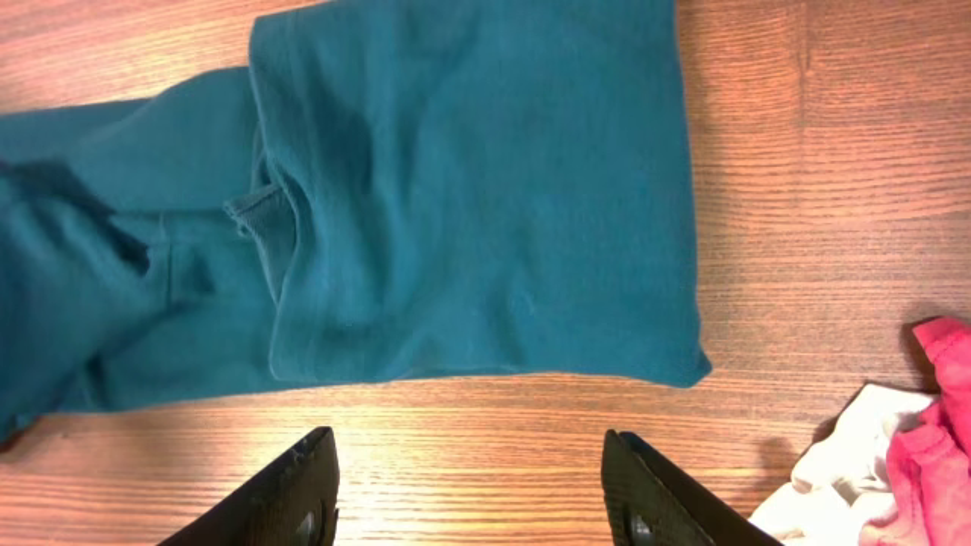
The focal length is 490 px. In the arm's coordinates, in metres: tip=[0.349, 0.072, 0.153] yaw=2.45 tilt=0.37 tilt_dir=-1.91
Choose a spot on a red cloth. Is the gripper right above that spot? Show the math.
Red cloth: pixel (929, 449)
Going straight down, the gripper lands at: (522, 322)
Gap right in the picture ≈ 0.180 m
Gap up in the picture ≈ -0.053 m
Picture right, in the arm's axes = (cos(yaw), sin(yaw)) = (cos(2.45), sin(2.45)) = (-0.770, 0.638)
Picture up, in the arm's axes = (-sin(yaw), cos(yaw)) = (-0.638, -0.770)
Move = gap right × picture right + gap up × picture up = 0.180 × (-0.770, 0.638) + (-0.053) × (-0.638, -0.770) = (-0.105, 0.156) m
Target = tip + move = (0.349, 0.072) + (-0.105, 0.156) = (0.244, 0.228) m
Length of the move = √((-0.105)² + 0.156²) = 0.188 m
Lined up (within 0.02 m)? 0.188 ≥ 0.02, so no
